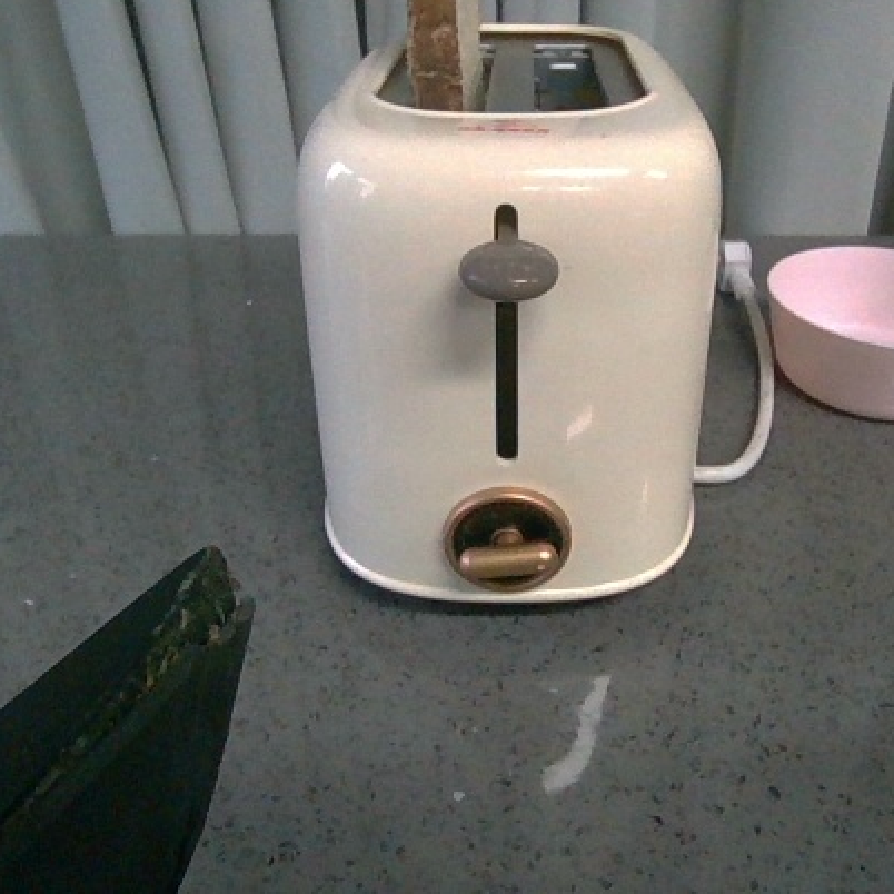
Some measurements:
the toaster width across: 11.6 cm
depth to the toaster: 21.1 cm
